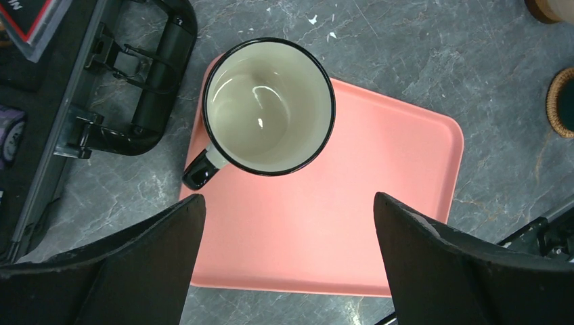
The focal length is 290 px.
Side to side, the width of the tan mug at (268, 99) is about 8.6 cm.
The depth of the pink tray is 30.5 cm.
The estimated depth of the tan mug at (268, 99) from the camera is 27.9 cm.
